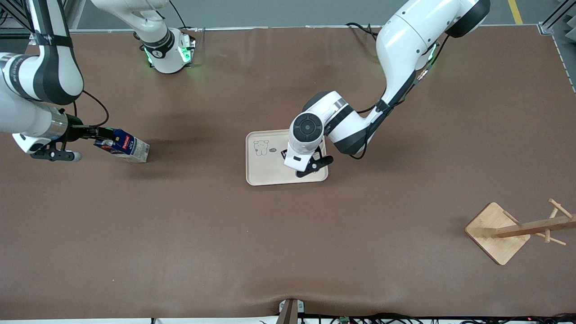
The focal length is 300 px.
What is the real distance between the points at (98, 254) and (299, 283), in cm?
70.1
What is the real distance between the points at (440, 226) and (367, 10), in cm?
203.6
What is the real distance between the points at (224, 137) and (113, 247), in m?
0.549
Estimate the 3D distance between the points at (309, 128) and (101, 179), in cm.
88.7
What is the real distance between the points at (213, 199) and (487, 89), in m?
1.193
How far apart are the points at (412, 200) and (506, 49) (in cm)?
85.6
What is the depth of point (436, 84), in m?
1.234
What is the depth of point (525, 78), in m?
1.252
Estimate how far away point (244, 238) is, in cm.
103.6
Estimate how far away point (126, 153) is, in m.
1.036
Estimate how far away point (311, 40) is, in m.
1.319
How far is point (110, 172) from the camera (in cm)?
113.1
